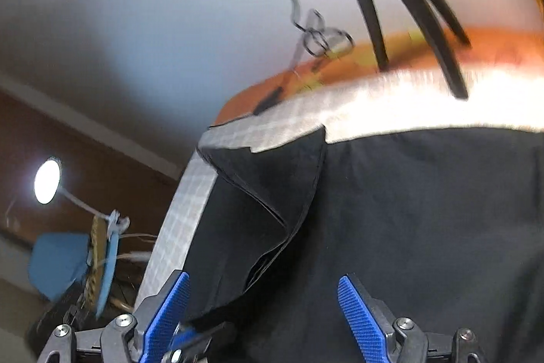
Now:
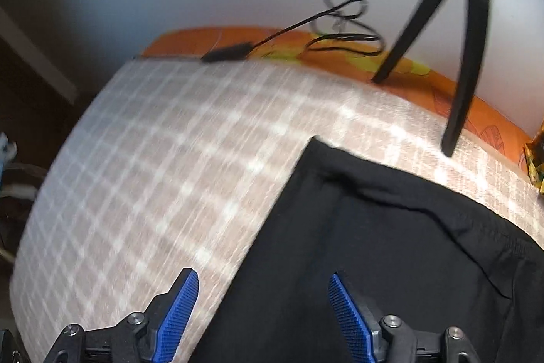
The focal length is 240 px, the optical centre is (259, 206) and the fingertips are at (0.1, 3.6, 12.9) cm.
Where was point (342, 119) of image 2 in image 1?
[357, 114]
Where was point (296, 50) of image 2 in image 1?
[317, 75]
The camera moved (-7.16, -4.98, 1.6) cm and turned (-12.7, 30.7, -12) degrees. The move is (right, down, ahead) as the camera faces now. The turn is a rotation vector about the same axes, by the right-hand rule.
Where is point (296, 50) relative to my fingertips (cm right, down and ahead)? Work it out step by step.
In image 1: (317, 75)
Lens distortion: too large to triangulate
Depth by eye ~ 24.1 cm
Right of the camera ~ 4.4 cm
Down from the camera ~ -18.7 cm
From the fingertips = (right, down, depth) - fingertips = (4.4, -18.7, 24.1) - (0.1, 3.6, 12.9) = (4.3, -22.3, 11.2) cm
If I closed now, would that point be between the fingertips? no
